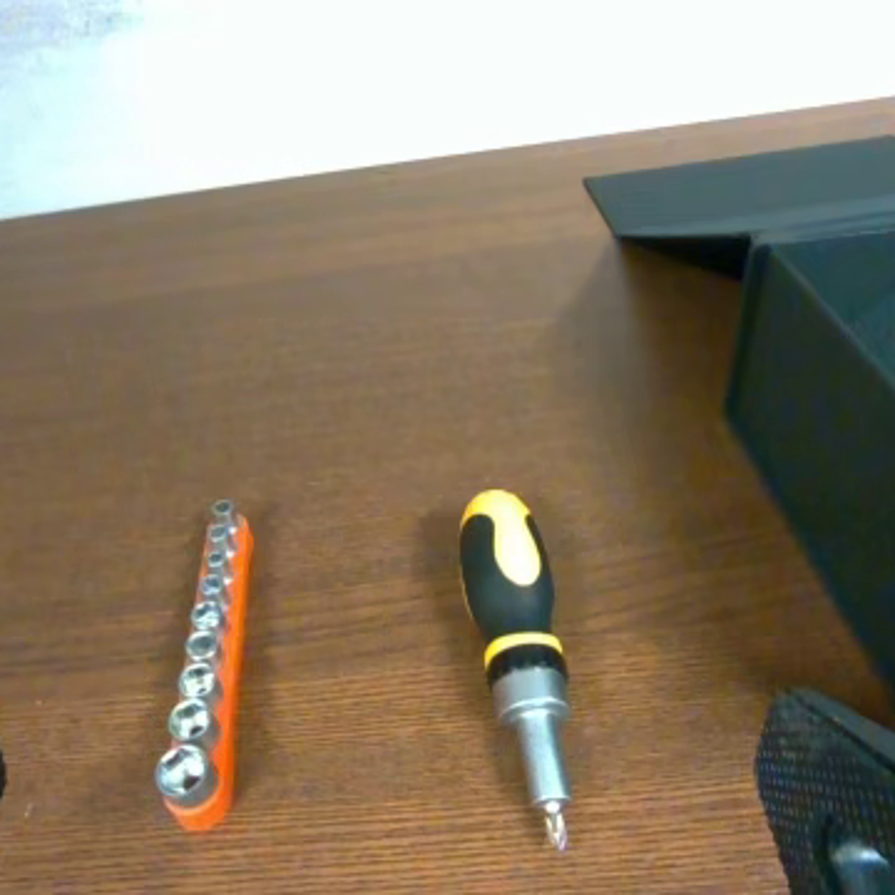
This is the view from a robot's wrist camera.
The orange socket rail is the target. How far do I shift sideways and vertically to align? (in cm) Roughly is fine.
left by 5 cm / down by 13 cm

Is the yellow-and-black screwdriver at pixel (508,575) still farther away than 20 cm along the line the tool tip is pointing?
no

In this wrist-cam shot, is the yellow-and-black screwdriver on the left or the right side of the fingers?
right

Along the gripper's pointing direction, how far is the fingertip plane from the orange socket rail? (in cm) Roughly is fine.
9 cm

